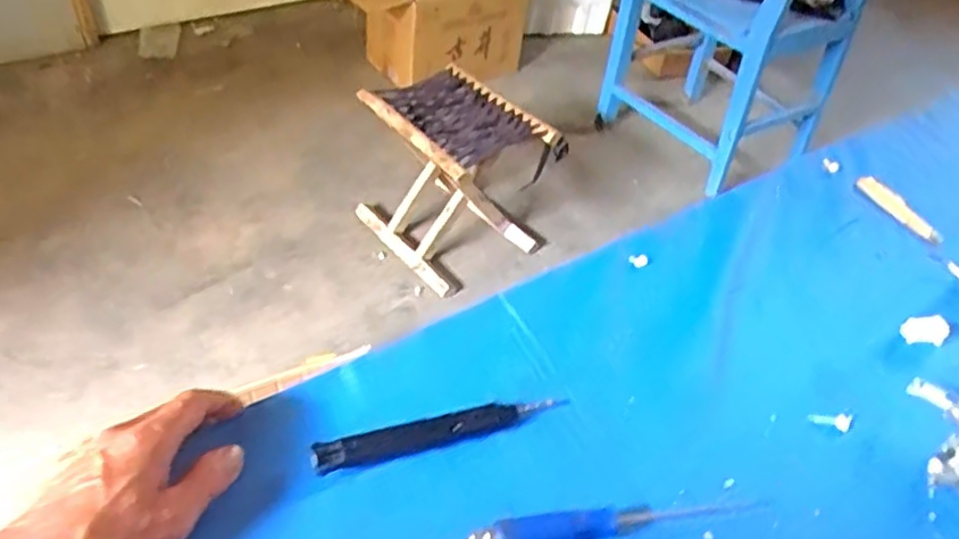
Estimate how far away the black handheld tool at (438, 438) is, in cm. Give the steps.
Edge pixels: (310, 460), (567, 401)
True size across the line of sight ≈ 17.7 cm
Size in pixels = √((567 − 310)² + (460 − 401)²) = 264 px
Focal length ≈ 750 px
Depth = focal length × true size ÷ size in pixels = 750 × 17.7 ÷ 264 = 50.3 cm
